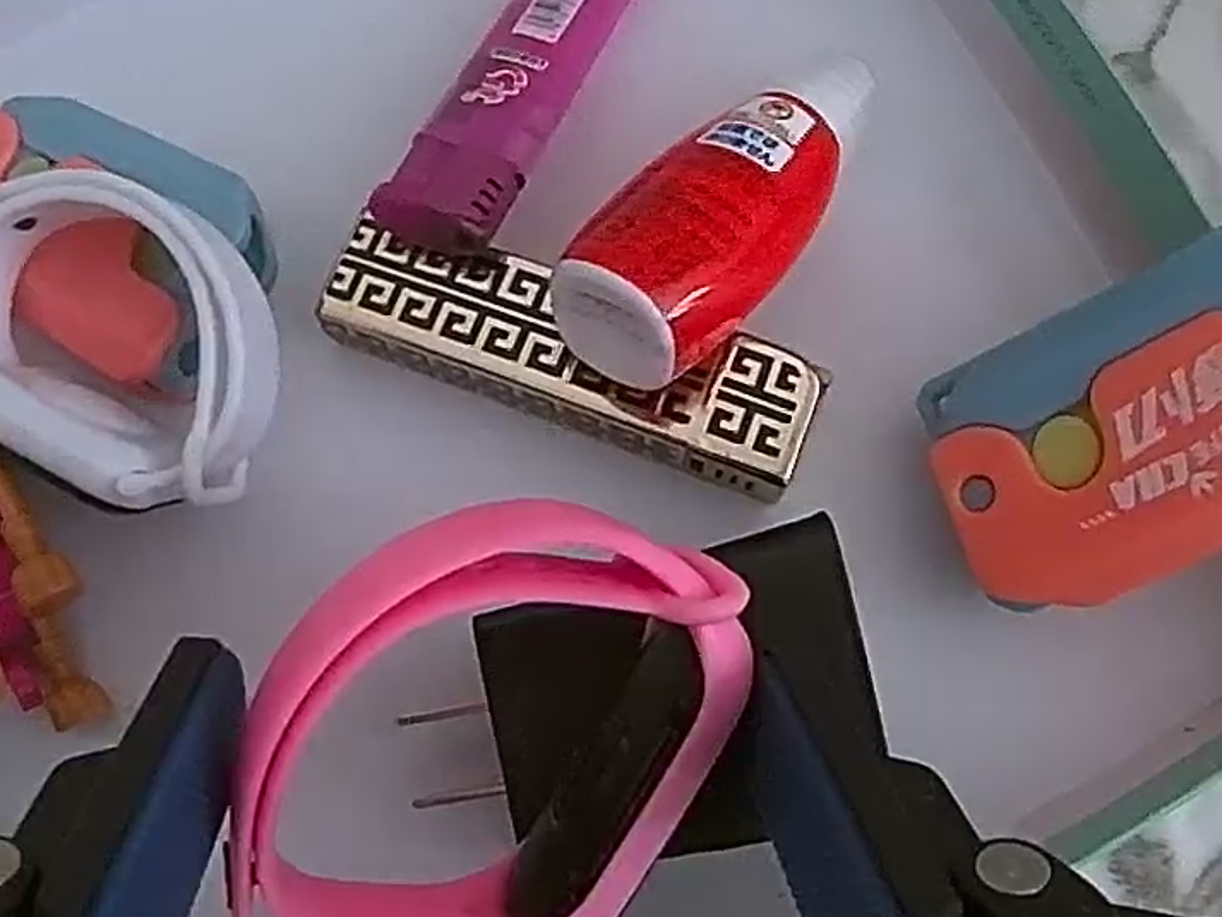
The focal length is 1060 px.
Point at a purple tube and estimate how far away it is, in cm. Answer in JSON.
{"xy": [523, 84], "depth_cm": 17.0}
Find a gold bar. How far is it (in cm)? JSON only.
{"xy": [583, 359], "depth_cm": 15.1}
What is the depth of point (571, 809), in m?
0.11
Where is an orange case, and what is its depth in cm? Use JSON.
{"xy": [1166, 444], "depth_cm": 12.2}
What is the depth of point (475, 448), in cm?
17.3
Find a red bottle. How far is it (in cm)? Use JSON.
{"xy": [694, 239], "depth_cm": 14.2}
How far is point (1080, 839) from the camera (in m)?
0.12
